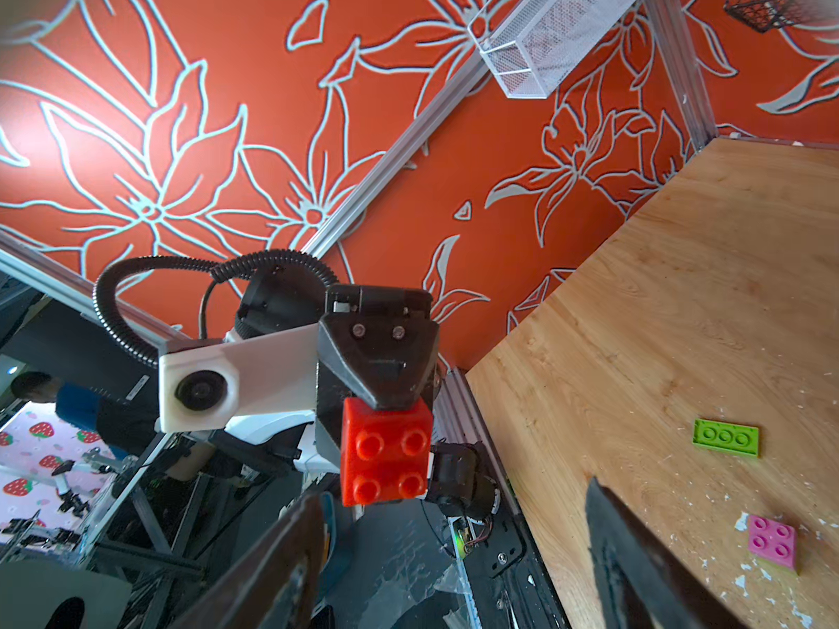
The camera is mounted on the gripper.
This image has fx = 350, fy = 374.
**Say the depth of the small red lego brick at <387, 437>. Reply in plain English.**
About 4.9 inches from the camera.

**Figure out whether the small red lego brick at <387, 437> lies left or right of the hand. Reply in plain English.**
From what I can see, left.

